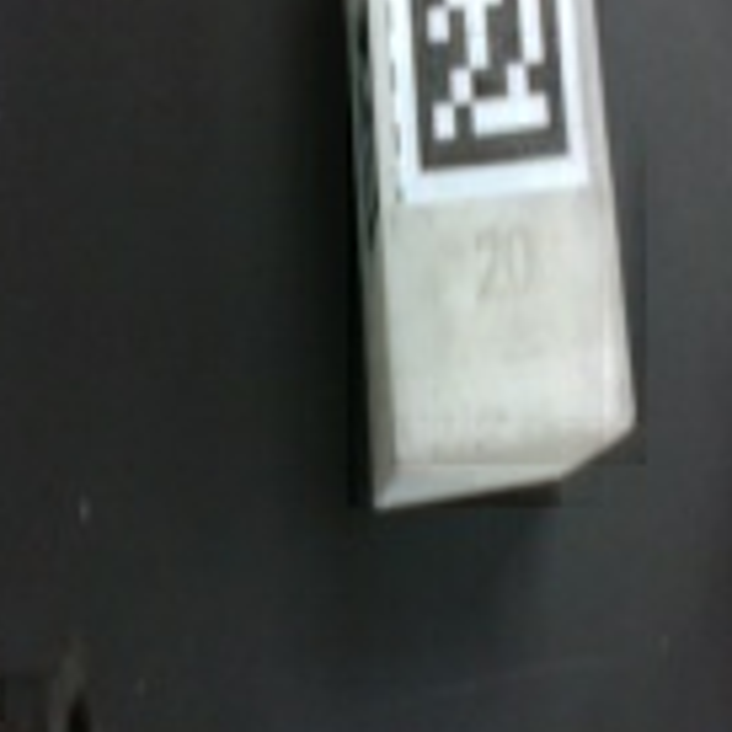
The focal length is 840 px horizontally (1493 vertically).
the surface at (382, 643) distance from viewpoint (cm) = 12.9
the surface at (408, 440) distance from viewpoint (cm) = 10.1
the surface at (553, 504) distance from viewpoint (cm) = 13.3
the surface at (333, 344) distance from viewpoint (cm) = 13.2
the surface at (547, 446) distance from viewpoint (cm) = 10.4
the surface at (56, 419) distance from viewpoint (cm) = 12.8
camera-to-surface at (707, 8) distance (cm) = 14.4
